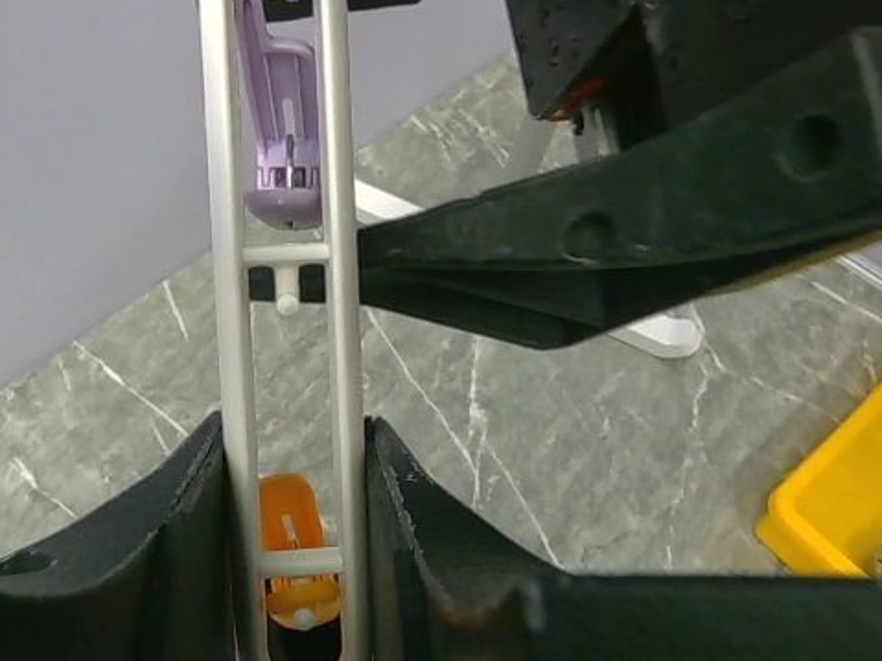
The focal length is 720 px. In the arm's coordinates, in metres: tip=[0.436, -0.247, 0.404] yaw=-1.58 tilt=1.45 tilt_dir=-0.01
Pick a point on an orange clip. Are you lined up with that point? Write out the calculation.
Orange clip: pixel (297, 544)
Where the gripper would land, going straight down: (305, 430)
Gap right in the picture ≈ -0.001 m
Gap up in the picture ≈ -0.025 m
Picture right, in the arm's axes = (cos(yaw), sin(yaw)) = (cos(-1.58), sin(-1.58)) = (-0.009, -1.000)
Picture up, in the arm's axes = (-sin(yaw), cos(yaw)) = (1.000, -0.009)
Move = gap right * picture right + gap up * picture up = -0.001 * (-0.009, -1.000) + (-0.025) * (1.000, -0.009) = (-0.025, 0.001) m
Target = tip + move = (0.436, -0.247) + (-0.025, 0.001) = (0.411, -0.246) m
Length of the move = sqrt((-0.025)^2 + 0.001^2) = 0.025 m
Lined up (within 0.02 m)? 0.025 >= 0.02, so no
